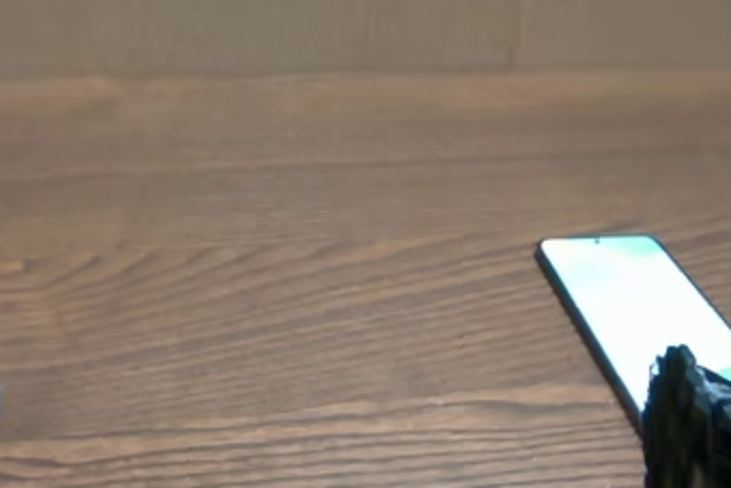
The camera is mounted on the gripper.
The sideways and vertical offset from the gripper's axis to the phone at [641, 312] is 16.4 centimeters to the right and 16.5 centimeters down.
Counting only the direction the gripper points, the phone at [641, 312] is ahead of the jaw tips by 21.6 centimeters.
